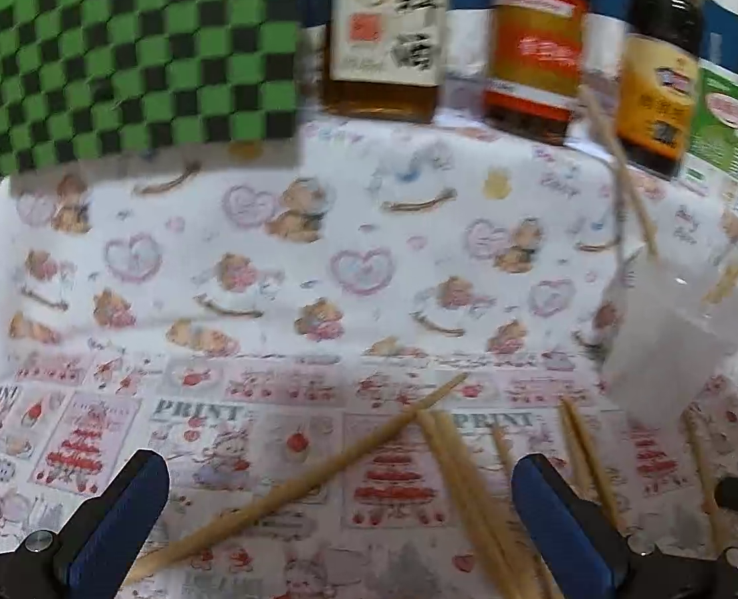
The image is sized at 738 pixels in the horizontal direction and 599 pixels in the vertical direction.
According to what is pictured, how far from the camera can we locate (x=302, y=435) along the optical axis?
8.14 inches

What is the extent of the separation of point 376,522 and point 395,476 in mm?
28

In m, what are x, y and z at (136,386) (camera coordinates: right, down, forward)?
(-0.144, 0.052, 0.221)

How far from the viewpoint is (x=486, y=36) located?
217 mm

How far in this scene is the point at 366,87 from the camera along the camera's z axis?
20.3 cm

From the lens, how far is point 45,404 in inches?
7.66

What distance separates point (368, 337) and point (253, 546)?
0.146 m

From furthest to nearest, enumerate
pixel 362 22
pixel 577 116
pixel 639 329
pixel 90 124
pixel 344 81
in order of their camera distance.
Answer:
pixel 577 116
pixel 639 329
pixel 344 81
pixel 362 22
pixel 90 124

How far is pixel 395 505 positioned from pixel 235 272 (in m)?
0.151

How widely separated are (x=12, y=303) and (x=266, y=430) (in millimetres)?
199

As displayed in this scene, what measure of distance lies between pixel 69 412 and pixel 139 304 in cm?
8.3

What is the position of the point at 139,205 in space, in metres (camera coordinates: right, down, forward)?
(-0.119, -0.052, 0.187)

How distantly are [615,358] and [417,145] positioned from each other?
199 mm

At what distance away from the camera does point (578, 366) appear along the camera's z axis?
0.276m

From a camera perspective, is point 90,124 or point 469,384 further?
point 469,384

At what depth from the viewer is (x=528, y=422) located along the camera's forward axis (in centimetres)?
22.8

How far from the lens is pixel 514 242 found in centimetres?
23.2

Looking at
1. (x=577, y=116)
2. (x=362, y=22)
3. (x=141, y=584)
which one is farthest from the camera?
(x=577, y=116)

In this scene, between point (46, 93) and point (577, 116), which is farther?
point (577, 116)

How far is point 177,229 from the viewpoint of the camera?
0.199 metres

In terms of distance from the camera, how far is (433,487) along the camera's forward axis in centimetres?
18.6

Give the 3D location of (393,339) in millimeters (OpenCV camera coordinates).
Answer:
(16, 25, 263)

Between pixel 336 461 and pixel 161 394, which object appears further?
pixel 161 394
